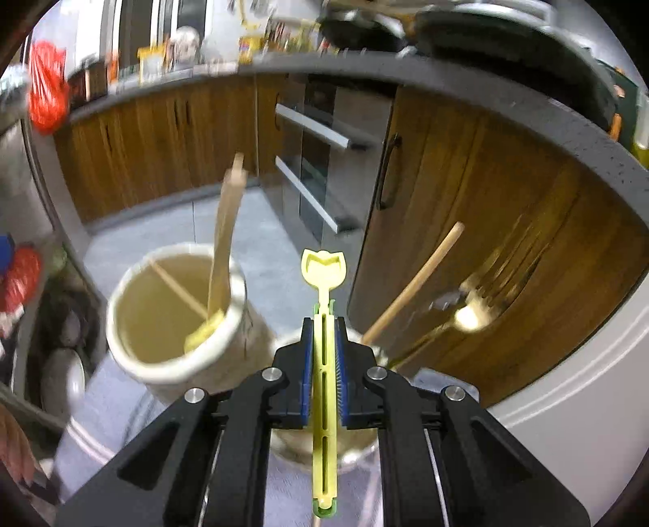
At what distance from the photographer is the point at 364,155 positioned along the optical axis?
46.9 centimetres

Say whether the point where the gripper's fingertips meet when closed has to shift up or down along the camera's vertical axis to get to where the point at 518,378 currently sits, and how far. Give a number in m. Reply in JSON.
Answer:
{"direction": "down", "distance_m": 0.127}

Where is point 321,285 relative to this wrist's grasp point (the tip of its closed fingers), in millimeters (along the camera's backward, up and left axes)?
(-7, 26, 1)

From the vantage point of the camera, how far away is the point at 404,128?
1.148ft

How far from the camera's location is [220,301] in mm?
109

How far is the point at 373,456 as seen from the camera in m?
0.178

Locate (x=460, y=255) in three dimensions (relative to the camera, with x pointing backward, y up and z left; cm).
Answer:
(-33.0, 1.6, -20.6)

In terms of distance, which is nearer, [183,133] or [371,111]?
[371,111]

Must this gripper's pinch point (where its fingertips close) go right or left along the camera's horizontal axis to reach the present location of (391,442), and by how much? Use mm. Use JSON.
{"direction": "right", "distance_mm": 16}

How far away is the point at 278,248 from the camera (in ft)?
3.701

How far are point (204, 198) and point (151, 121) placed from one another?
0.593m

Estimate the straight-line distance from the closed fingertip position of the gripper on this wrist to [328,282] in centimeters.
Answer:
2.9

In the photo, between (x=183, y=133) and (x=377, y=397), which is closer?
(x=377, y=397)

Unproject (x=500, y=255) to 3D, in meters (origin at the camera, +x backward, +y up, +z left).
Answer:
(-0.264, 0.014, -0.232)

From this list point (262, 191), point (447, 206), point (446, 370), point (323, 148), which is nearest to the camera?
point (447, 206)

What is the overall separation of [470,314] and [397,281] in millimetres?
397

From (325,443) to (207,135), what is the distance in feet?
4.653

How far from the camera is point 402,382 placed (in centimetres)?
7.3

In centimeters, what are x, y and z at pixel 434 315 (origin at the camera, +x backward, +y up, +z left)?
(-41.0, -8.8, -20.3)

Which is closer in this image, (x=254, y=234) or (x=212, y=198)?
(x=254, y=234)

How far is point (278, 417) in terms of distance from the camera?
6.4 centimetres

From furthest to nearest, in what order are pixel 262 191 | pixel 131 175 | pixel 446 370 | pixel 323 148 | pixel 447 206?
pixel 262 191 > pixel 131 175 > pixel 323 148 > pixel 446 370 > pixel 447 206

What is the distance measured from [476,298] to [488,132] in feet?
0.817

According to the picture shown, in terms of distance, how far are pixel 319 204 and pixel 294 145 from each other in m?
0.297

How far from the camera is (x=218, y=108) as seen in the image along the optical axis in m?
1.026

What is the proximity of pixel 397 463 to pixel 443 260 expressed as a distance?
1.216 ft

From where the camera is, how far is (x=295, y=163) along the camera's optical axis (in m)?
0.831
